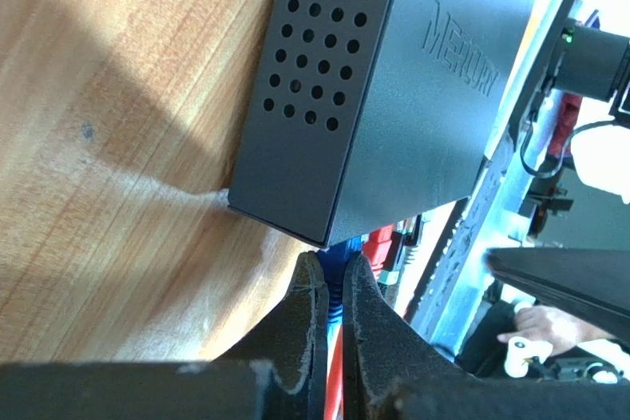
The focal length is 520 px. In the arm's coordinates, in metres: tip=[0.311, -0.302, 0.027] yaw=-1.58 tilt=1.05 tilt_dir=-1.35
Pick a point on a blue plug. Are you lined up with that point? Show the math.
Blue plug: pixel (339, 262)
Spot straight below the gripper: (285, 247)
Error right in the image ≈ -0.009 m (measured parallel to the ground, though from here the point appears right of the landing spot)
Error up in the image ≈ 0.013 m (measured parallel to the ground, though from here the point appears below the landing spot)
Image right, in the arm's axes = (cos(yaw), sin(yaw)) = (cos(-1.58), sin(-1.58)) = (-0.009, -1.000)
Image up, in the arm's axes = (-sin(yaw), cos(yaw)) = (1.000, -0.009)
Move = error right · image right + error up · image up = -0.009 · (-0.009, -1.000) + 0.013 · (1.000, -0.009) = (0.013, 0.009) m
Goal = tip + move = (0.311, -0.302) + (0.013, 0.009) = (0.324, -0.293) m
Length of the move = √(0.013² + 0.009²) = 0.016 m
Lined up (within 0.02 m)? 0.016 < 0.02, so yes
